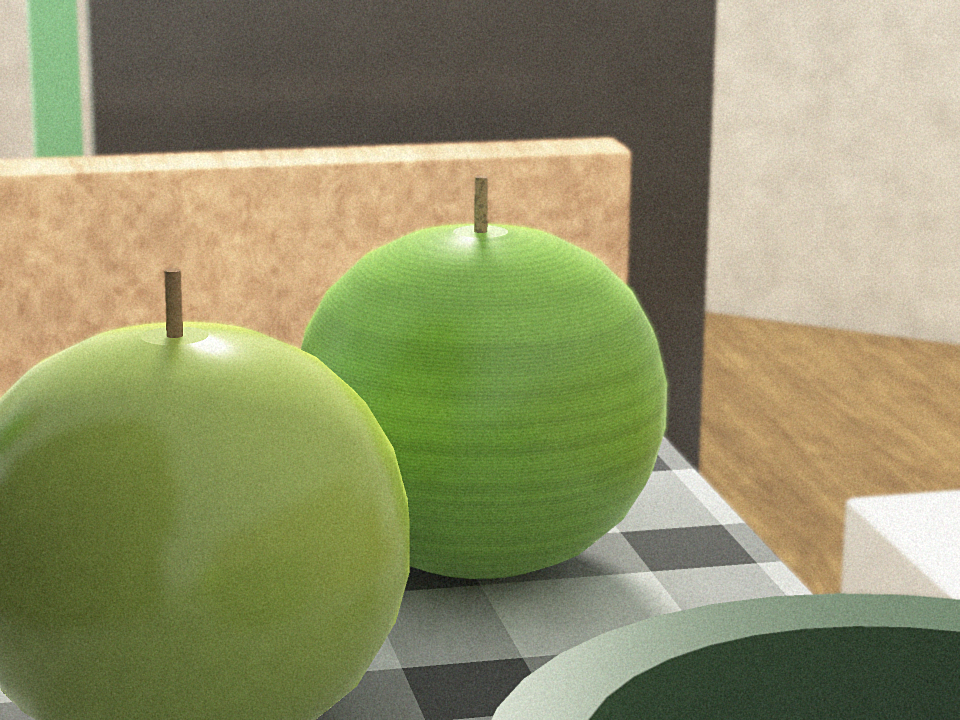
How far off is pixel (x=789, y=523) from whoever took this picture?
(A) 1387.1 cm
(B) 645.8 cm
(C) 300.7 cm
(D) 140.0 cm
C

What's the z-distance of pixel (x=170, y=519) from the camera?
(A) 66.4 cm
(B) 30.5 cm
B

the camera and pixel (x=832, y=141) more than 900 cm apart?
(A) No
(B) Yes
A

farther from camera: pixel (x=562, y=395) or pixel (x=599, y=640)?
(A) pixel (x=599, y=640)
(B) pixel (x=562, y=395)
B

